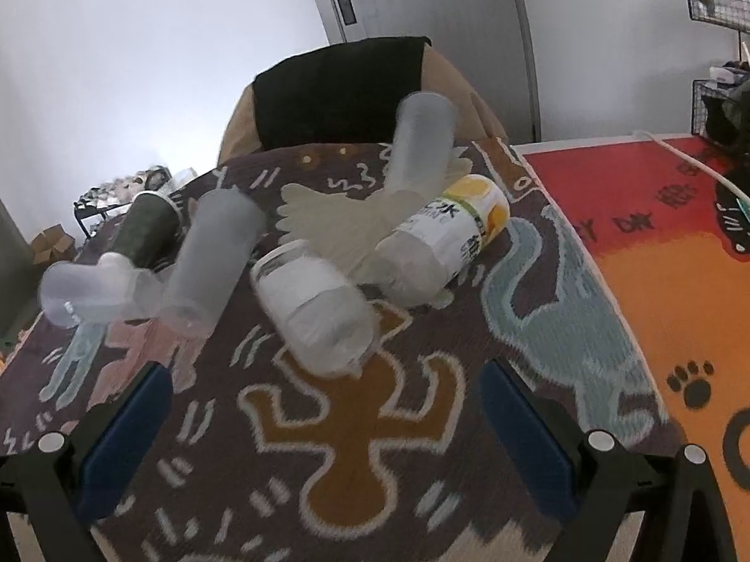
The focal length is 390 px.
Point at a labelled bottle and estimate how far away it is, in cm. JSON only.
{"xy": [435, 242], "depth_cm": 28.3}
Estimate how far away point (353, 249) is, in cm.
40.3
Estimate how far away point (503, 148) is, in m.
0.446
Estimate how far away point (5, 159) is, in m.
2.036
